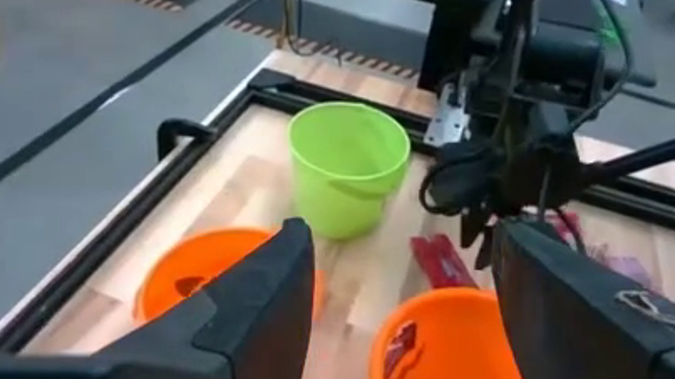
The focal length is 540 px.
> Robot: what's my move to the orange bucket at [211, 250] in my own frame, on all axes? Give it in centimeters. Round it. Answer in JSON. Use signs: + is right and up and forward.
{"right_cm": -15, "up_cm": -21, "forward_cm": 35}
